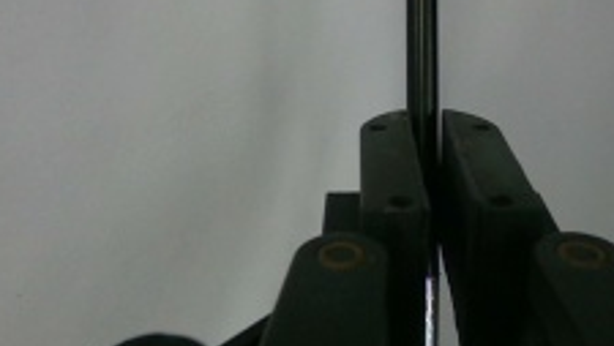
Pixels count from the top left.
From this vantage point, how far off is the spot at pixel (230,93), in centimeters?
about 15.3 cm
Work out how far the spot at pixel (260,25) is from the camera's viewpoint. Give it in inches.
about 6.0 in
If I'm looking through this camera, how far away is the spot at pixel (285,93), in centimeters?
about 15.3 cm
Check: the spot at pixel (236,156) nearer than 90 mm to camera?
no
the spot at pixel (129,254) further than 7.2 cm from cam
yes
